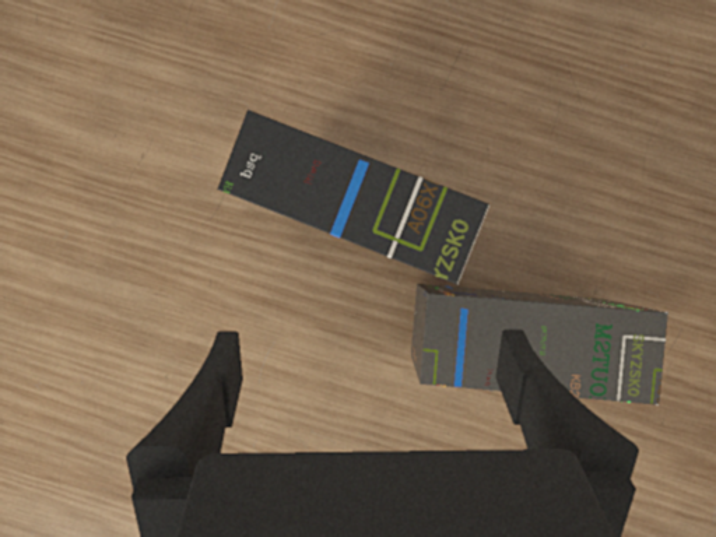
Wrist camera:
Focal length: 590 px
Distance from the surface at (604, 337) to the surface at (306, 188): 0.216 metres
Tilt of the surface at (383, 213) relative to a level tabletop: 0°
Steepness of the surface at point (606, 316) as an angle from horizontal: 1°
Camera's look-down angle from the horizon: 87°
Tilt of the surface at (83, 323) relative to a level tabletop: 0°
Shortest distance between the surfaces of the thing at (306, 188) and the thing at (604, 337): 0.010 metres
